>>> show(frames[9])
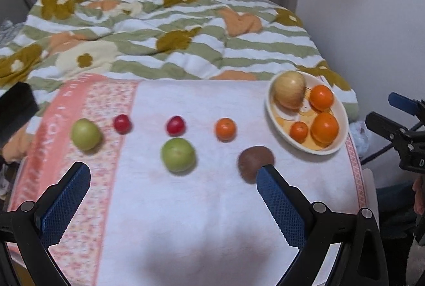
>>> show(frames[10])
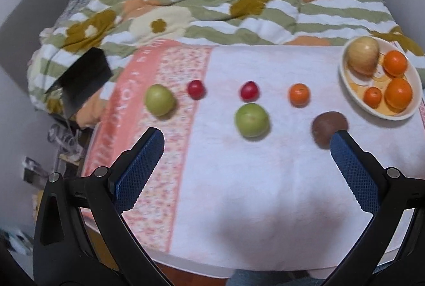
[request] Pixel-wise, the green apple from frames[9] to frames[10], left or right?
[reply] Right
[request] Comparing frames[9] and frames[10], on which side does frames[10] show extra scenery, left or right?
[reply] Left
